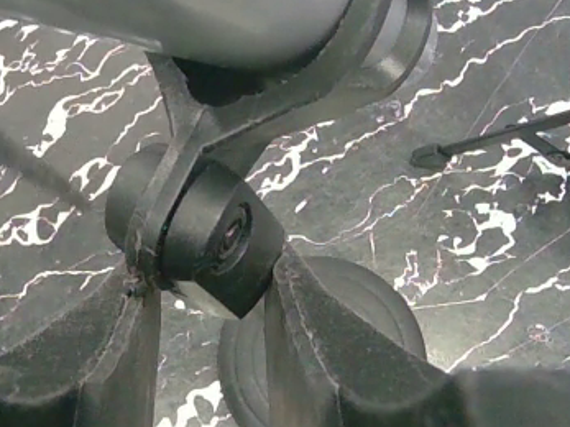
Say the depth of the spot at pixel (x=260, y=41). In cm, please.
approx. 9.1 cm

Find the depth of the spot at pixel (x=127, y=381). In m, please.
approx. 0.082 m

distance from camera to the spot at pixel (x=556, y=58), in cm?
approx. 42.3 cm

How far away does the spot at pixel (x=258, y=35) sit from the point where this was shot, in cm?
approx. 8.9 cm

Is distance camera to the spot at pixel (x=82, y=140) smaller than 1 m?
yes

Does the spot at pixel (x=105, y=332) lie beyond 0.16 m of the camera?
no

